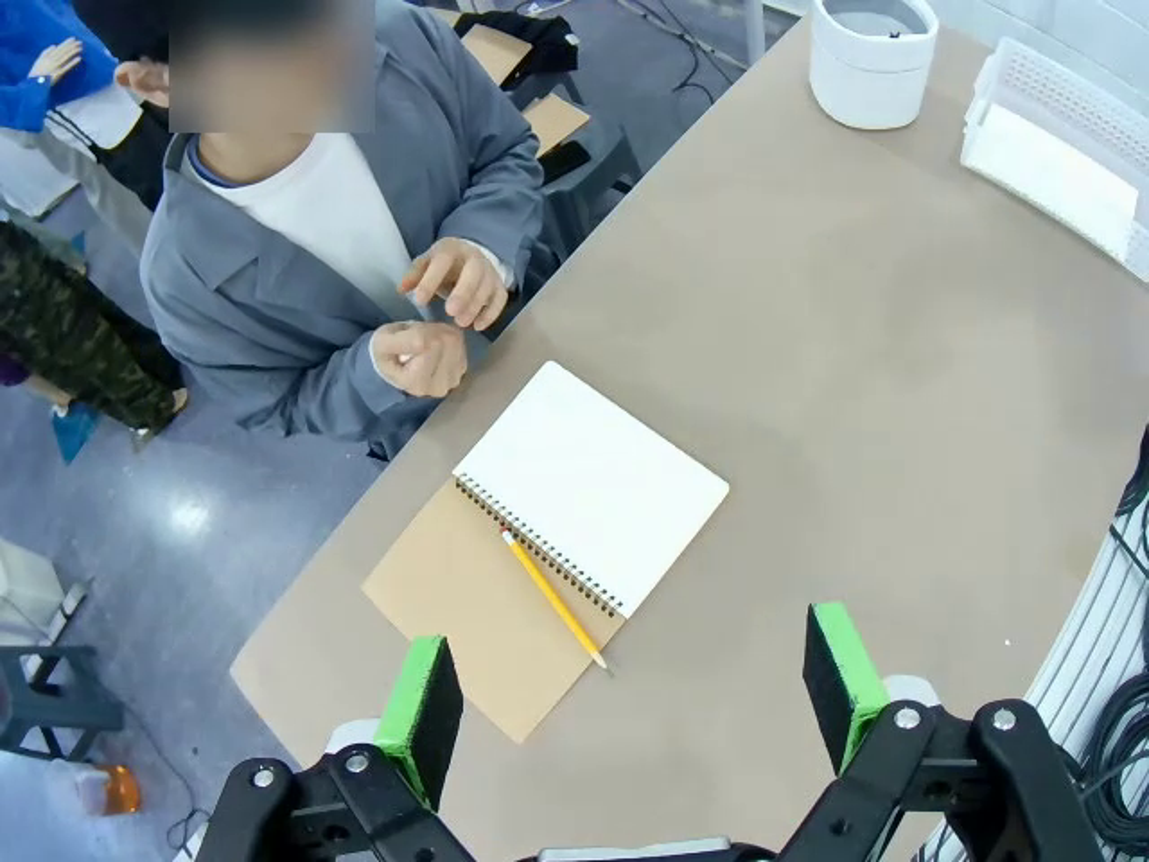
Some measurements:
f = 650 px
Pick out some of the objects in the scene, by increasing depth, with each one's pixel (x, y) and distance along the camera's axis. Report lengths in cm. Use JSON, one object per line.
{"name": "white plastic container", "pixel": [869, 60], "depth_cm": 53.5}
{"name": "spiral notebook", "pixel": [604, 503], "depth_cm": 55.5}
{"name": "white plastic basket", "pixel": [1063, 144], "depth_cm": 57.5}
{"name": "dark gray stool", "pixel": [570, 200], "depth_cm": 132.7}
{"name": "orange plastic bottle", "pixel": [122, 791], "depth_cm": 138.4}

